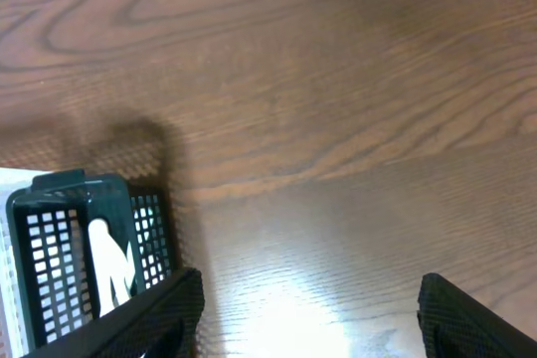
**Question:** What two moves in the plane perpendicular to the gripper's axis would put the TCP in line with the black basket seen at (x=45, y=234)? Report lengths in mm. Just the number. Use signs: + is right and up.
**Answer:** (-282, -125)

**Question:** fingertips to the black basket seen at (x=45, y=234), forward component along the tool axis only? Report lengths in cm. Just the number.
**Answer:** 21.0

